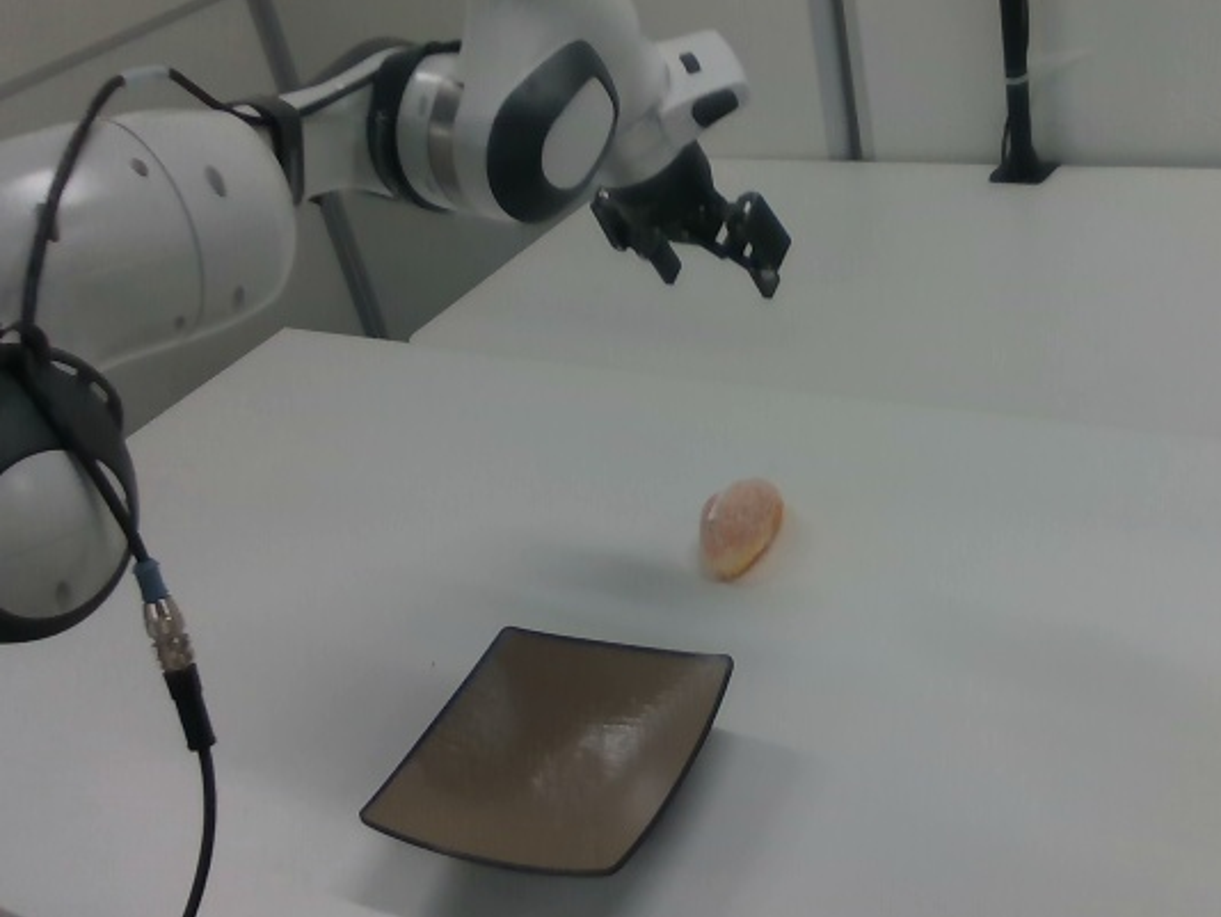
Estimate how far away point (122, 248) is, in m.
0.607
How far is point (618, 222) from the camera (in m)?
1.070
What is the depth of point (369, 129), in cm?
85.2
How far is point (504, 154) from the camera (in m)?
0.808
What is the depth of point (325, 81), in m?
0.859
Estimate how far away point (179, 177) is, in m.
0.629
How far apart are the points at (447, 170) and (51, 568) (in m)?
0.372
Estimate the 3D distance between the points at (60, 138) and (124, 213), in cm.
4.8
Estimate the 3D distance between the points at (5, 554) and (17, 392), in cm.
6.7
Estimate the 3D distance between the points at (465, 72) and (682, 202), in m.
0.206
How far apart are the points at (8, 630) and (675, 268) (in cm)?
66.1
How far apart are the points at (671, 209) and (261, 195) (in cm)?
37.1
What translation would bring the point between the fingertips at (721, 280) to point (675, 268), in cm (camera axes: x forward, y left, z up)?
2.0, 3.7, 1.2
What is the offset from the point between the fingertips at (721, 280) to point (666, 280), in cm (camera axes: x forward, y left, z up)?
1.3, 4.4, 0.2
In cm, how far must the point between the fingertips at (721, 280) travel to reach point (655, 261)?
5.4
